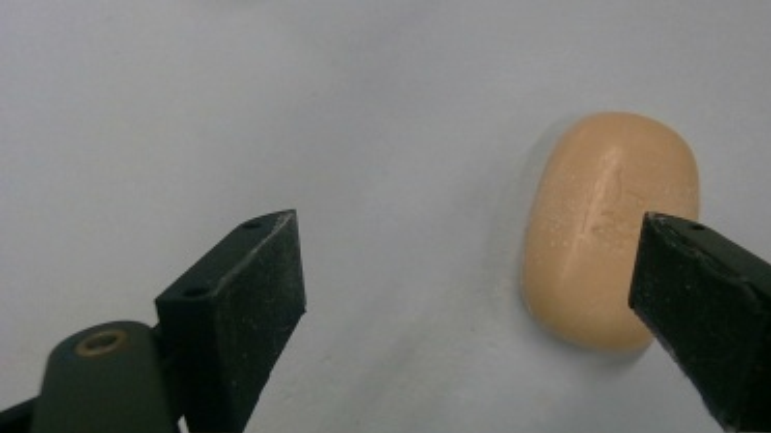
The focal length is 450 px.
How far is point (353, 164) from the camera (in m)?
0.196
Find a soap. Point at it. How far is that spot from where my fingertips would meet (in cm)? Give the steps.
Where the fingertips would meet: at (459, 229), depth ≈ 10.8 cm
Soap: at (606, 222), depth ≈ 15.6 cm
Forward = object depth - fingertip depth = 15.6 - 10.8 = 4.8 cm
Right of the fingertips ≈ 5.3 cm
Down from the fingertips ≈ -0.4 cm
Straight-line distance = √(forward² + right² + down²) = √(4.8² + 5.3² + (-0.4)²) = 7.2 cm
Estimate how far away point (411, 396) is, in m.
0.168
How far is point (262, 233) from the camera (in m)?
0.091
